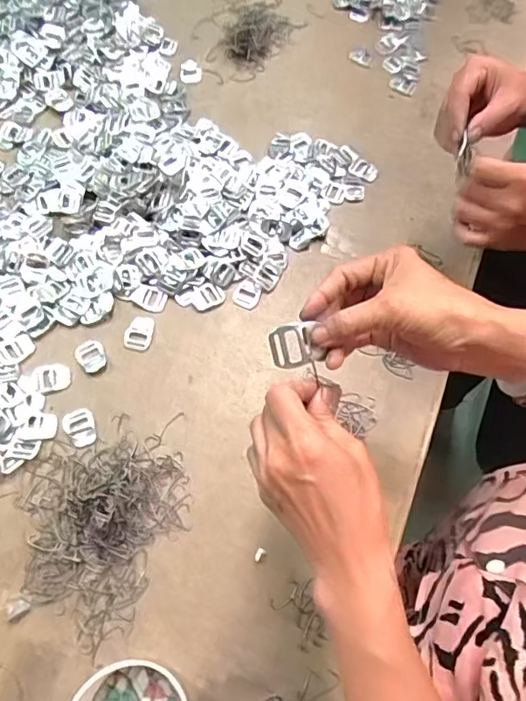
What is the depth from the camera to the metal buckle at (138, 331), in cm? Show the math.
Edge pixels: (138, 315), (138, 352)
Physical size parallel to the image plane ≈ 4.2 cm
Size in pixels = 352 - 315 = 37 px
Focal length ≈ 520 px
Depth = focal length * physical size / size in pixels = 520 * 4.2 / 37 = 59.0 cm
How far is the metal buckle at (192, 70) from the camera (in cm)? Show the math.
Edge pixels: (190, 59), (190, 84)
Physical size parallel to the image plane ≈ 3.7 cm
Size in pixels = 84 - 59 = 25 px
Depth = focal length * physical size / size in pixels = 520 * 3.7 / 25 = 77.0 cm
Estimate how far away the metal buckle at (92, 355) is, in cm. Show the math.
Edge pixels: (90, 339), (90, 375)
Physical size parallel to the image plane ≈ 3.9 cm
Size in pixels = 375 - 339 = 36 px
Depth = focal length * physical size / size in pixels = 520 * 3.9 / 36 = 56.3 cm
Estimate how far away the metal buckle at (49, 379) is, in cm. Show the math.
Edge pixels: (31, 378), (71, 378)
Physical size parallel to the image plane ≈ 4.4 cm
Size in pixels = 71 - 31 = 40 px
Depth = focal length * physical size / size in pixels = 520 * 4.4 / 40 = 57.2 cm
